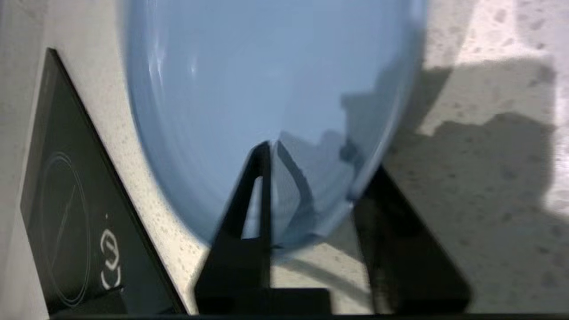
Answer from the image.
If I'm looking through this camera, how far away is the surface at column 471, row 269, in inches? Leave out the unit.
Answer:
4.2
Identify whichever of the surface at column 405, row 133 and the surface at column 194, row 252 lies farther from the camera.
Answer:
surface at column 194, row 252
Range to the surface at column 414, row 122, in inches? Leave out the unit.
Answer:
4.5
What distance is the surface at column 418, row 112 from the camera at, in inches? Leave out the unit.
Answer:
4.4
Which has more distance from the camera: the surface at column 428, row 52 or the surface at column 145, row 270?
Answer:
surface at column 145, row 270
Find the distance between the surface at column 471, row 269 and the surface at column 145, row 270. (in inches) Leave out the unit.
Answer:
9.5
